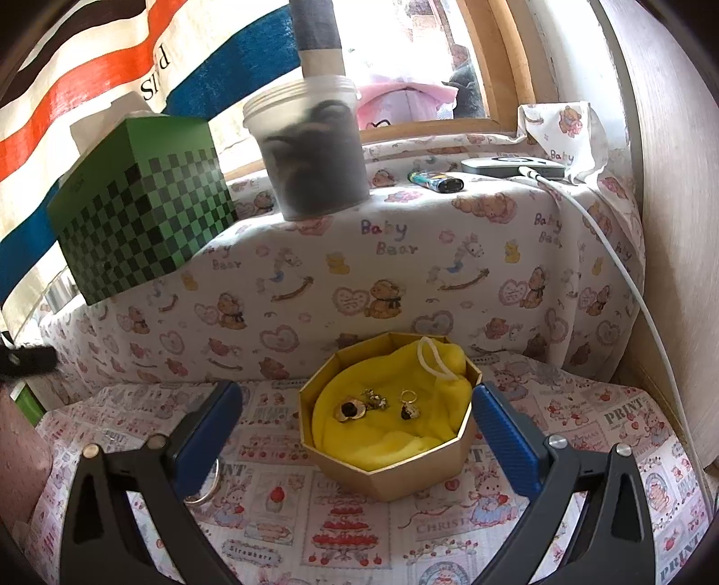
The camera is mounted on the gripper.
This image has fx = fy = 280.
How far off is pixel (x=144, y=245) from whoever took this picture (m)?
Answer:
0.166
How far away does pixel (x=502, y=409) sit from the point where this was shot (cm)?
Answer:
8.3
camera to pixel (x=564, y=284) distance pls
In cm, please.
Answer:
17.8
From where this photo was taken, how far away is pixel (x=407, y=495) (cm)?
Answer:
13.7
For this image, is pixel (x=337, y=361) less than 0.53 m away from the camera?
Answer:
yes
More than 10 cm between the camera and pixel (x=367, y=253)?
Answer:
yes
